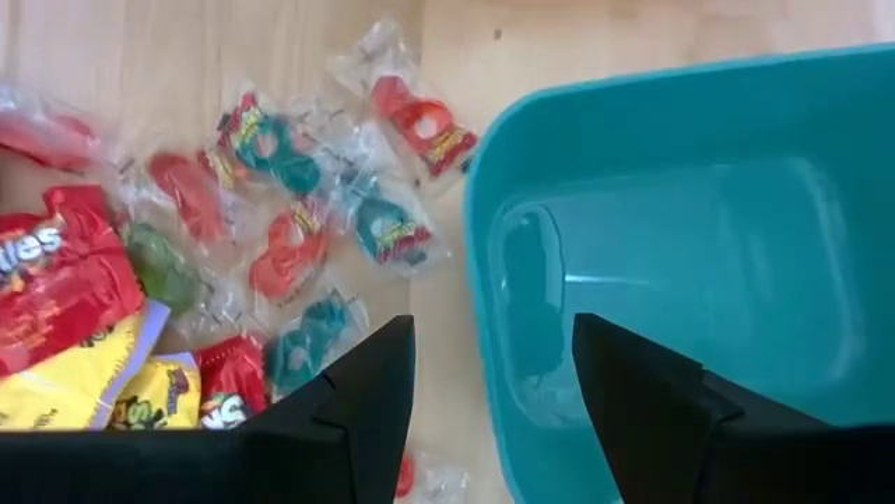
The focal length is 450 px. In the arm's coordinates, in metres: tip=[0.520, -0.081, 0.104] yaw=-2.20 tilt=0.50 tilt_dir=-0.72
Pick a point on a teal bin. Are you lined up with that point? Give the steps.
Teal bin: at (699, 266)
Going straight down, the gripper lands at: (459, 326)
Error right in the picture ≈ 0.119 m
Error up in the picture ≈ 0.030 m
Picture right, in the arm's axes = (cos(yaw), sin(yaw)) = (cos(-2.20), sin(-2.20)) = (-0.589, -0.808)
Picture up, in the arm's axes = (-sin(yaw), cos(yaw)) = (0.808, -0.589)
Move = error right × picture right + error up × picture up = 0.119 × (-0.589, -0.808) + 0.030 × (0.808, -0.589) = (-0.046, -0.114) m
Target = tip + move = (0.520, -0.081) + (-0.046, -0.114) = (0.474, -0.195) m
Distance to move = √((-0.046)² + (-0.114)²) = 0.123 m
Lined up (within 0.02 m)? 0.123 ≥ 0.02, so no
